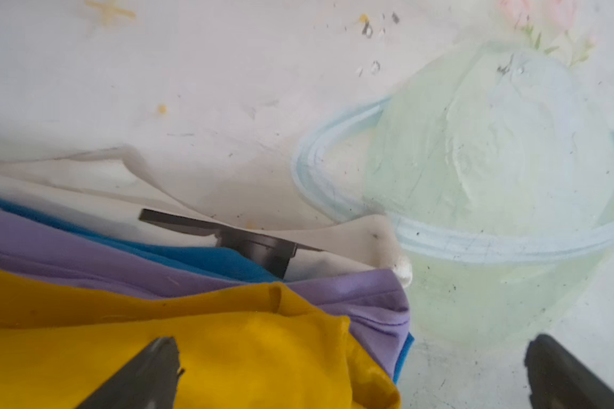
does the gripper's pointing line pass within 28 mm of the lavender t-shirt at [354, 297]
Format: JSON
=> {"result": false}
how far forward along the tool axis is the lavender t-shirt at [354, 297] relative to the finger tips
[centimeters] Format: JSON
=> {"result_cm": 7.1}
